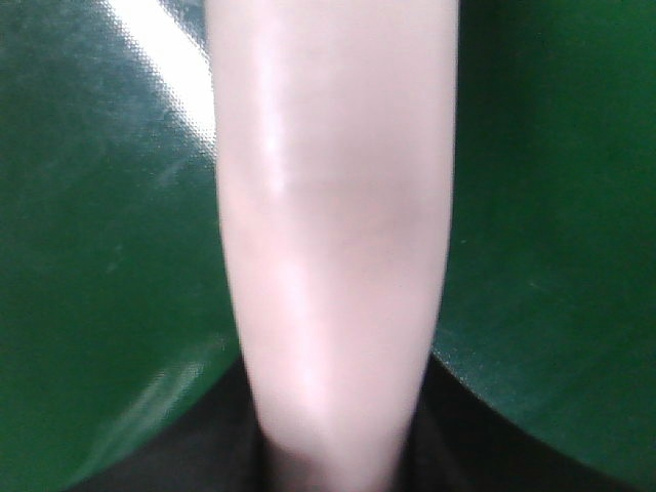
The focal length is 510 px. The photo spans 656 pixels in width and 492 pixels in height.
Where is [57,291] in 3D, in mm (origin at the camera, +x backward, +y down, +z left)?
(-176, 22, 94)

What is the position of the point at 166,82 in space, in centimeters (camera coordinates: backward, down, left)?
(-15.6, -4.5, 5.0)

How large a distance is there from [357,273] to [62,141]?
12.9cm

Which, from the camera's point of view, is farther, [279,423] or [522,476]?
[279,423]

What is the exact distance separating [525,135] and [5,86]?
16.3cm

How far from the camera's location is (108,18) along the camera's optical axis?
15.3 cm

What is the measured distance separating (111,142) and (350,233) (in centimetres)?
11.5

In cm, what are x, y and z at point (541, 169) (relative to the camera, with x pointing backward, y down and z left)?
(-15.4, -1.8, -6.4)

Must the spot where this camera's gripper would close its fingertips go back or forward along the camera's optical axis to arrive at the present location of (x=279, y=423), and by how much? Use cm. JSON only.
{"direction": "back", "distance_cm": 3.5}

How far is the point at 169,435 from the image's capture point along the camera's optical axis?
0.073 meters

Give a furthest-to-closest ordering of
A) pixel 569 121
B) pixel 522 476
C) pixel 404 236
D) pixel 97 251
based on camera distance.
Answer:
pixel 97 251 → pixel 569 121 → pixel 404 236 → pixel 522 476

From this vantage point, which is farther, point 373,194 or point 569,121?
point 569,121

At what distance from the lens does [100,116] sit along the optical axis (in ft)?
0.529

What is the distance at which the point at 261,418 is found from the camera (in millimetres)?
83

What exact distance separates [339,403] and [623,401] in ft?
0.432

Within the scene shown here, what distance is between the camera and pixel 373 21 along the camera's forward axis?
73 mm

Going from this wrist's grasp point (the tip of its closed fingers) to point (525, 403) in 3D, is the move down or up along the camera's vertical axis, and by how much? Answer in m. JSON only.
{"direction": "down", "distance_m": 0.029}

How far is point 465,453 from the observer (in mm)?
66

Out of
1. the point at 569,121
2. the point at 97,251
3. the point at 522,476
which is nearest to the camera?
the point at 522,476

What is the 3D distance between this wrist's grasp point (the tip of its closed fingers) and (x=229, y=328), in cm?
6.4

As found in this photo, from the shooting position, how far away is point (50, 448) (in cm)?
19.2

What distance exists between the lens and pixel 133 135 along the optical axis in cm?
16.1

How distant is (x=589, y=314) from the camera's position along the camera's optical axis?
0.533 feet

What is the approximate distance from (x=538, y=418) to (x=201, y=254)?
0.126 m

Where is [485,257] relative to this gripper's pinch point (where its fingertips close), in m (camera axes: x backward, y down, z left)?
(-0.040, -0.021, -0.049)

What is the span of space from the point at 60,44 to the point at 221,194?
0.108 meters

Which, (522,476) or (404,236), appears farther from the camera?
(404,236)
